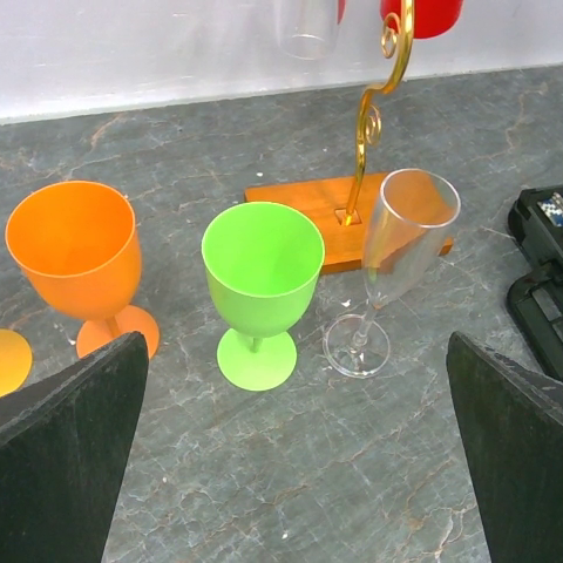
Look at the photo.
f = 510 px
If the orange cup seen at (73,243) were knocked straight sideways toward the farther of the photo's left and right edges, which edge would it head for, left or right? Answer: right
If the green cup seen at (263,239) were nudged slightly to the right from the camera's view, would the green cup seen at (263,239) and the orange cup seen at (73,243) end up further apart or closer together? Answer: further apart
